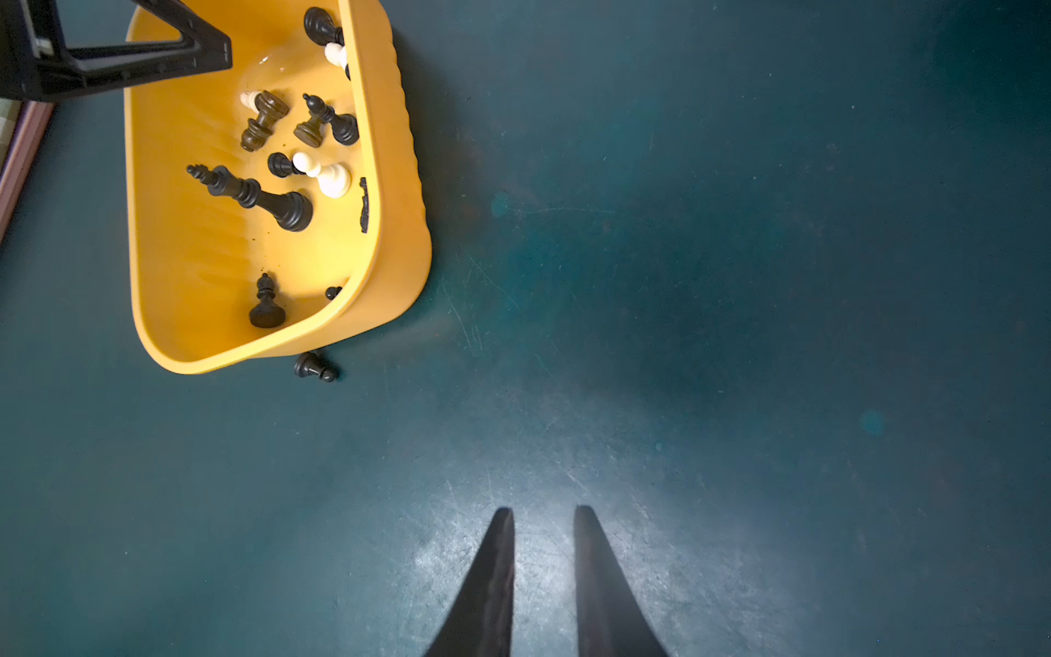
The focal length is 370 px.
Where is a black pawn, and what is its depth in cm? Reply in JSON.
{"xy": [308, 366], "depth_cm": 23.9}
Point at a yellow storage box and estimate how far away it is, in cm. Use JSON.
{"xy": [206, 245], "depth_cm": 24.3}
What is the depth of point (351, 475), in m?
0.236
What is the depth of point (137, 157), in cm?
22.2
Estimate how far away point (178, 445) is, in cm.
28.0
